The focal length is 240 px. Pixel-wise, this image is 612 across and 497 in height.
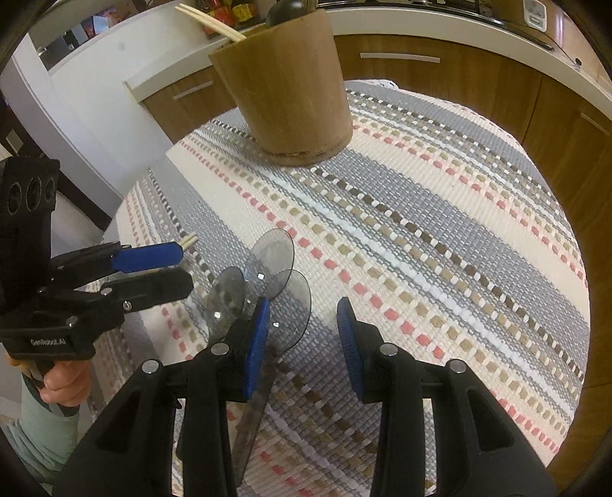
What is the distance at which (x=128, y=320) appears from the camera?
0.184 metres

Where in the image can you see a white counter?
(459, 27)

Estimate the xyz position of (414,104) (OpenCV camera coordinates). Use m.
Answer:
(0.124, -0.163, 0.209)

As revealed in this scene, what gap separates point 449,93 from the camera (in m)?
0.312

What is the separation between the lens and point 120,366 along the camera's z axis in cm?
16.3

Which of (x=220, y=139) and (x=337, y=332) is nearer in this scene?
(x=337, y=332)

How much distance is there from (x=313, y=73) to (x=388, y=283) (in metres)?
0.151

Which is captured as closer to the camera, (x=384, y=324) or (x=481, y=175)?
(x=384, y=324)

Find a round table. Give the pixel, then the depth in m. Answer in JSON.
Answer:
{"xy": [459, 237], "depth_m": 0.139}

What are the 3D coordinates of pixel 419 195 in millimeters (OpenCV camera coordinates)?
(87, -40, 161)

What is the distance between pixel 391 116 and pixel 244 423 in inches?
11.83

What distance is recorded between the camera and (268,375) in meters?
0.133

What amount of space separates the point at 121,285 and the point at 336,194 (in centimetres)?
16.1

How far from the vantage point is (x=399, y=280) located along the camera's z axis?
0.458ft

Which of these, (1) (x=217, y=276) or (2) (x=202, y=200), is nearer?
(1) (x=217, y=276)

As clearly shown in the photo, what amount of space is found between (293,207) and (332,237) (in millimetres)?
42

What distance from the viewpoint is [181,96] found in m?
0.465

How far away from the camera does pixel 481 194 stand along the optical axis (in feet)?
0.481

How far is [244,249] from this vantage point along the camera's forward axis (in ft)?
0.594
